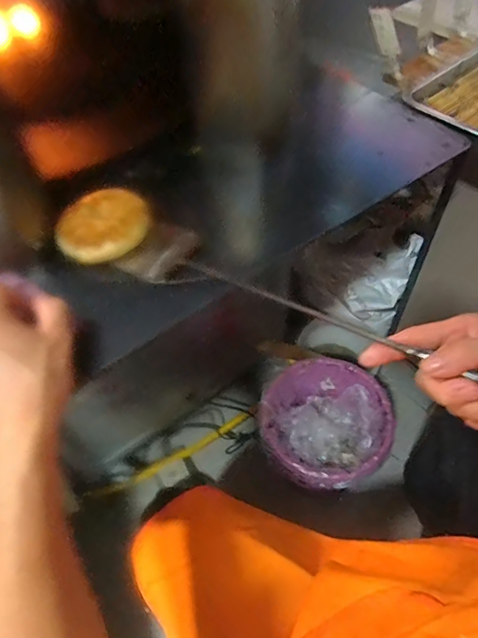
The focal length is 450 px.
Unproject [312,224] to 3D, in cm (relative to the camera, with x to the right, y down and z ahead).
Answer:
(17.7, -22.6, 106.6)

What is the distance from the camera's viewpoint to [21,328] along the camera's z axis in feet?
1.138

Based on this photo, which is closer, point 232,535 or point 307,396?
point 232,535

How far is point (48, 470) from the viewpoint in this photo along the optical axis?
0.996 feet

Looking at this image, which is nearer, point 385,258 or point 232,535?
point 232,535

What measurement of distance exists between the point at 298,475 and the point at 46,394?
62.4 cm

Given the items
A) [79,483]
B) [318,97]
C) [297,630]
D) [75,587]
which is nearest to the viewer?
[75,587]

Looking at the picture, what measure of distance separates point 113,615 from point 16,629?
82.7 centimetres

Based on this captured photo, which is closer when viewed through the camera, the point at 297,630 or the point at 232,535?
the point at 297,630

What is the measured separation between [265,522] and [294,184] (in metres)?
0.733

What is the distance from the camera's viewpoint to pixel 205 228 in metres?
1.142

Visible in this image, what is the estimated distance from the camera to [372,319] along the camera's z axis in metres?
1.170

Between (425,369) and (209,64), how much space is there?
79.2 centimetres

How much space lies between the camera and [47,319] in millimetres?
361

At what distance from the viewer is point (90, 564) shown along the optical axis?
93.1 centimetres

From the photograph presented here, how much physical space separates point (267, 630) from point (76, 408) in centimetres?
71.7

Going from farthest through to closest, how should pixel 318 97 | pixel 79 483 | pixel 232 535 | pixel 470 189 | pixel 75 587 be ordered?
pixel 79 483
pixel 318 97
pixel 470 189
pixel 232 535
pixel 75 587

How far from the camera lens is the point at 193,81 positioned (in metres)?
0.908

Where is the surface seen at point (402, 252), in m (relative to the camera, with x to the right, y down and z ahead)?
(0.363, -0.147, 0.986)

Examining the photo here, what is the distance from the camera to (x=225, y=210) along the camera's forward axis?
3.611 feet

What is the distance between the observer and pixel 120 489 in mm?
1026

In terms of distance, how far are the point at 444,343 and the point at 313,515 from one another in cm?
89.5

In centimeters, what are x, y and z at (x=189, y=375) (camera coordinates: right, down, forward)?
(-13.1, 15.1, 118.1)
